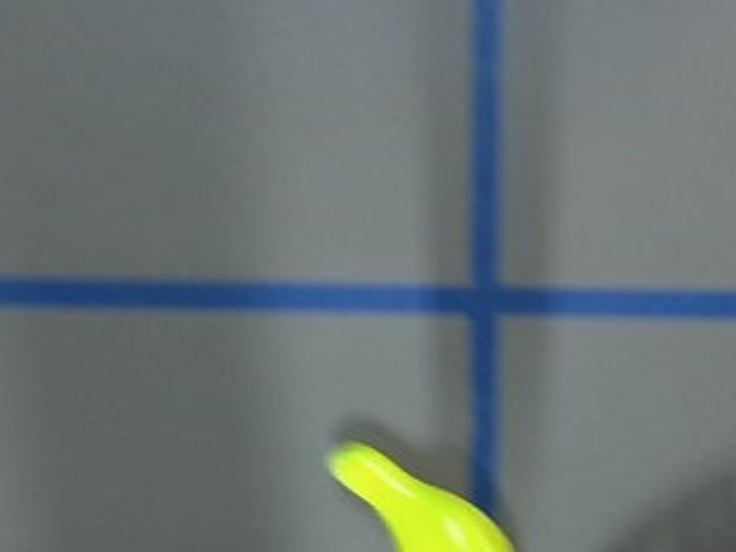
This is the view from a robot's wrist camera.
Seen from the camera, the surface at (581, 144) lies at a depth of three hundred seventy-four millimetres.
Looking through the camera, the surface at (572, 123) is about three hundred seventy-four millimetres away.
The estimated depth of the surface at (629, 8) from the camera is three hundred seventy millimetres.
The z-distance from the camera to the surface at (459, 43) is three hundred seventy-three millimetres.
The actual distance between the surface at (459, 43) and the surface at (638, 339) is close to one hundred twenty-one millimetres.
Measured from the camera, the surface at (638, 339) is three hundred seventy-eight millimetres away.
